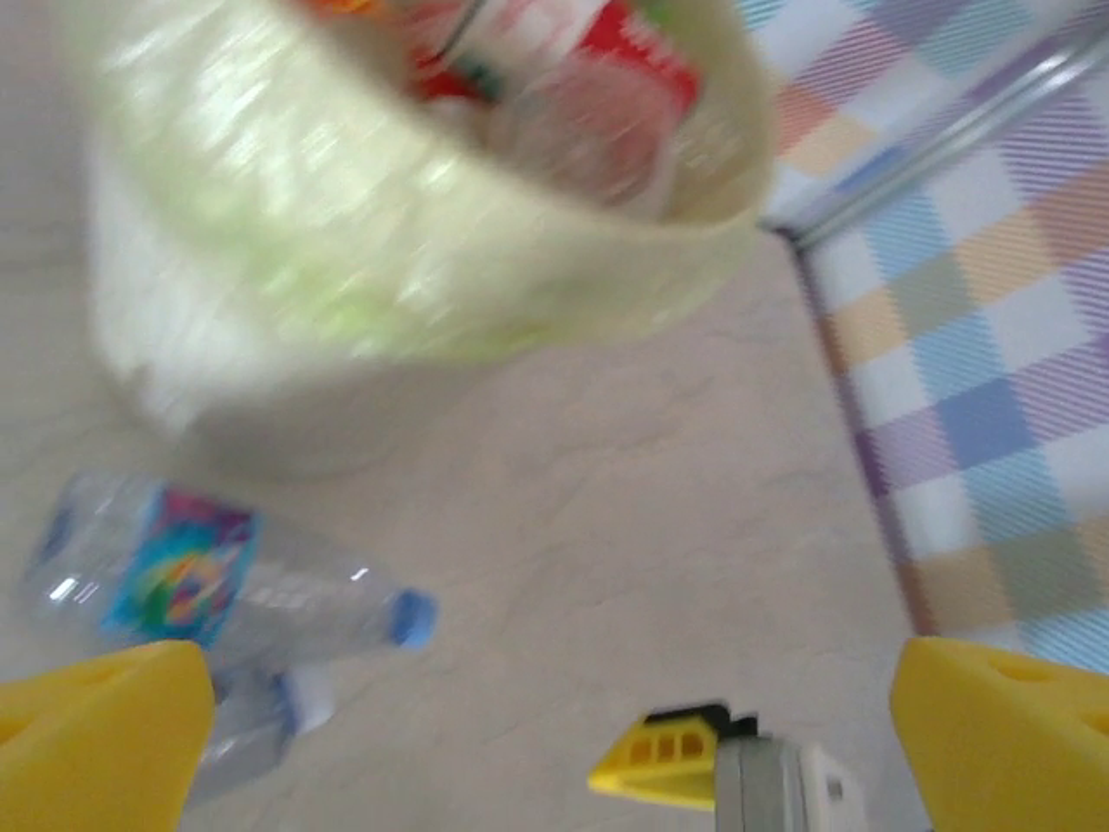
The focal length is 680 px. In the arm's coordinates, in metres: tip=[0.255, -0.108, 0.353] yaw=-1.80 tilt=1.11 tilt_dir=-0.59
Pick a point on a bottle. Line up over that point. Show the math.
Bottle: pixel (144, 559)
Spot straight below the gripper: (145, 780)
Offset right in the image ≈ -0.033 m
Offset up in the image ≈ 0.082 m
Image right, in the arm's axes = (cos(yaw), sin(yaw)) = (cos(-1.80), sin(-1.80)) = (-0.227, -0.974)
Image up, in the arm's axes = (-sin(yaw), cos(yaw)) = (0.974, -0.227)
Move = offset right * image right + offset up * image up = -0.033 * (-0.227, -0.974) + 0.082 * (0.974, -0.227) = (0.087, 0.014) m
Target = tip + move = (0.255, -0.108) + (0.087, 0.014) = (0.342, -0.094) m
Distance to move = sqrt(0.087^2 + 0.014^2) = 0.088 m
Lined up to begin with (within 0.02 m)? 0.088 >= 0.02, so no
